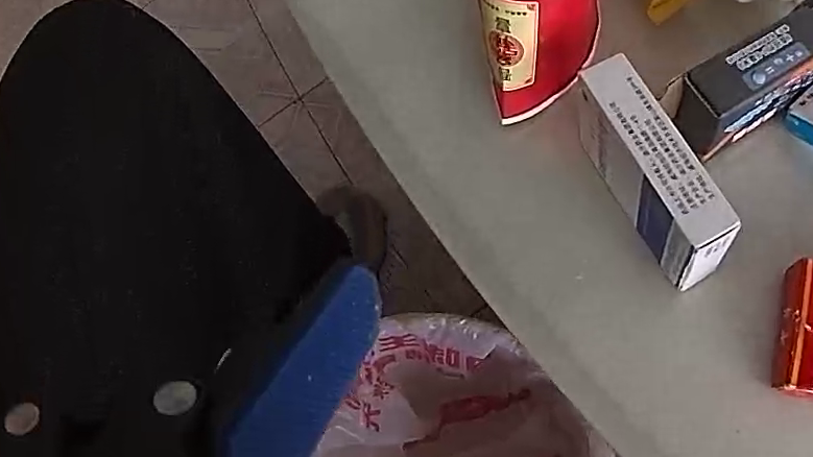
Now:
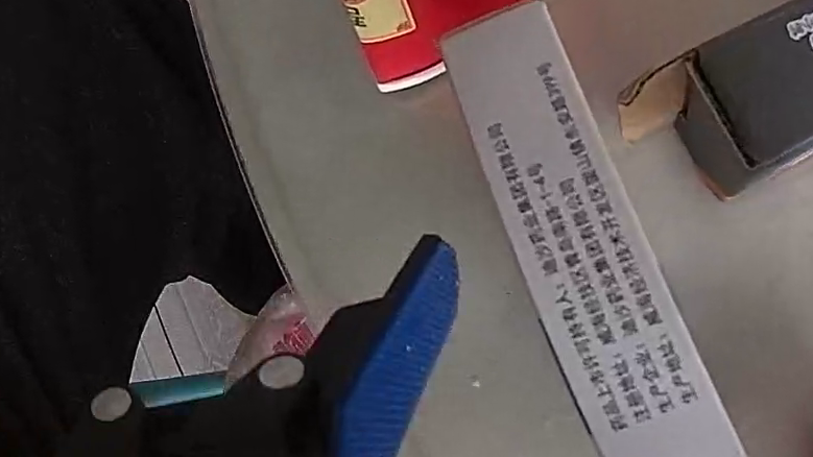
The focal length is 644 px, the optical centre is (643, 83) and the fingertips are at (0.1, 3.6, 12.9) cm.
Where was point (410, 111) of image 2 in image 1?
[522, 134]
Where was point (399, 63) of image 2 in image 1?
[521, 104]
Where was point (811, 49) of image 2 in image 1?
[737, 67]
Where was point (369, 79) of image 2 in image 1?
[495, 118]
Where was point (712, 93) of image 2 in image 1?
[698, 90]
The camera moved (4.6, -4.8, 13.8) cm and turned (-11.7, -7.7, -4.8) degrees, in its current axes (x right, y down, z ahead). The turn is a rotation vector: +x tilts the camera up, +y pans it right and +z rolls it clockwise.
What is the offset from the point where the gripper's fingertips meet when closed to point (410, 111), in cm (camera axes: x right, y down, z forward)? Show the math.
Match in image 1: (522, 134)
Lens distortion: small
Without the rotation = (522, 134) rotated by (11.7, 7.7, 4.8) degrees = (611, -4)
Parallax in x = 611 - 410 = 201 px
Pixels from centre = 611 - 643 = -32 px
Depth = (focal length × move right - pixels from centre × move ahead) / parallax = (644 × 4.6 - (-32) × 13.8) / 201 = (2962.4 - (-441.6)) / 201 = 3404 / 201 = 16.9 cm
Right of the camera ≈ -6.4 cm
Down from the camera ≈ 0.8 cm
From the fingertips = (right, down, depth) - fingertips = (-6.4, 0.8, 16.9) - (0.1, 3.6, 12.9) = (-6.5, -2.8, 4.0) cm
Would the fingertips close on that exact spot? no
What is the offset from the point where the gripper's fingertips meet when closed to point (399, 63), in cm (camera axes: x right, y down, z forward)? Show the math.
Match in image 1: (521, 104)
Lens distortion: small
Without the rotation = (521, 104) rotated by (11.7, 7.7, 4.8) degrees = (612, -35)
Parallax in x = 612 - 399 = 213 px
Pixels from centre = 612 - 643 = -31 px
Depth = (focal length × move right - pixels from centre × move ahead) / parallax = (644 × 4.6 - (-31) × 13.8) / 213 = (2962.4 - (-427.8)) / 213 = 3390.2 / 213 = 15.9 cm
Right of the camera ≈ -6.4 cm
Down from the camera ≈ -0.5 cm
From the fingertips = (right, down, depth) - fingertips = (-6.4, -0.5, 15.9) - (0.1, 3.6, 12.9) = (-6.5, -4.1, 3.0) cm
Would the fingertips close on that exact spot? no
